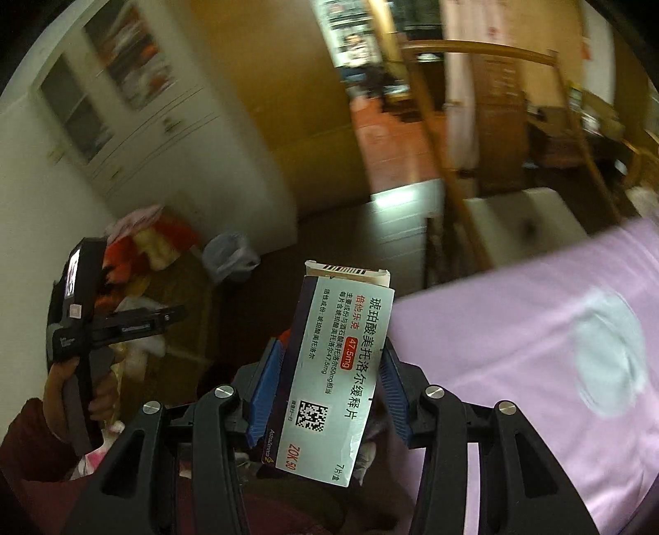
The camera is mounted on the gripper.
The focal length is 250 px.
Query: Say which is nearer to the lens: pixel x=229, y=405 or pixel x=396, y=202.
Result: Pixel x=229, y=405
Query: Which one is more distant from the lens: pixel x=296, y=233 or pixel x=282, y=416?
Result: Pixel x=296, y=233
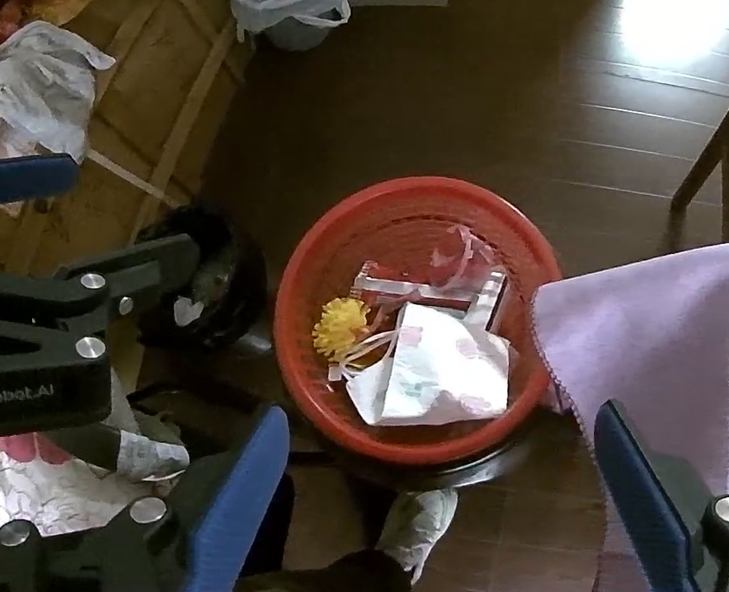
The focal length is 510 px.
Query: Say which is nearer to the lens: pixel x=630, y=411 or pixel x=180, y=54.
Result: Pixel x=630, y=411
Query: Which one is more distant from the lens: pixel x=498, y=138 or pixel x=675, y=415?
Result: Pixel x=498, y=138
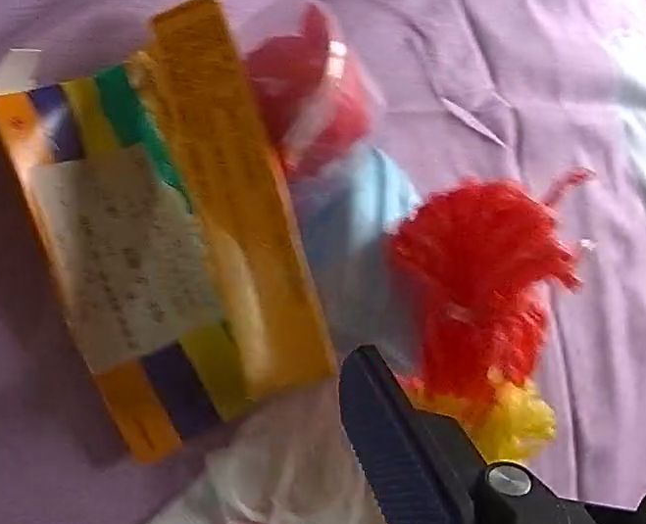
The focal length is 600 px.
Query: Say which is nearer to the lens: pixel x=563, y=204 or pixel x=128, y=434.
Result: Pixel x=128, y=434
Query: Which one is more distant from the lens: pixel x=620, y=129 or pixel x=148, y=358?
Result: Pixel x=620, y=129
